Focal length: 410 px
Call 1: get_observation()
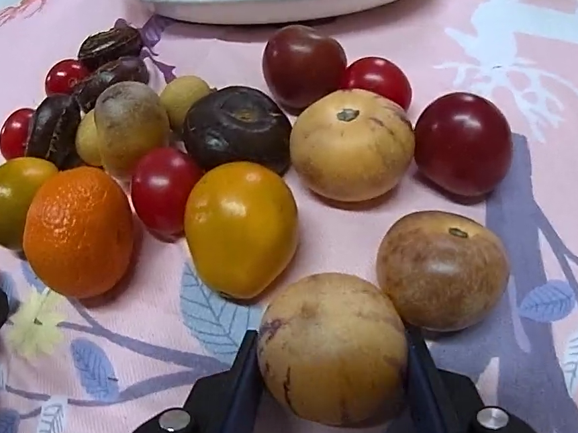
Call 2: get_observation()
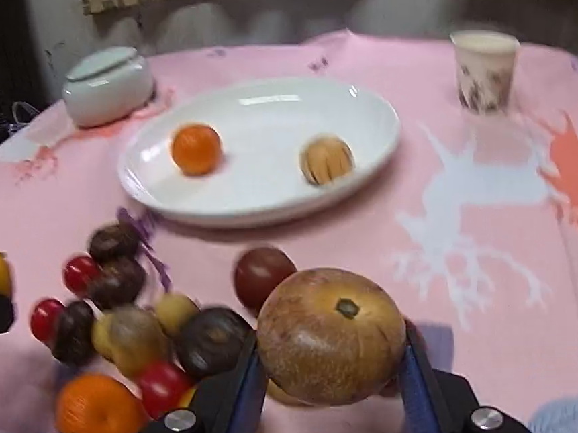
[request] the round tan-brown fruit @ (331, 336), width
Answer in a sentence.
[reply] Width-wise, the round tan-brown fruit @ (331, 336) comes in at 3.9 cm.
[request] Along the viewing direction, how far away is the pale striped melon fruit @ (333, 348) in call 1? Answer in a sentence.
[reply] Measured from the camera, the pale striped melon fruit @ (333, 348) in call 1 is 9.6 cm away.
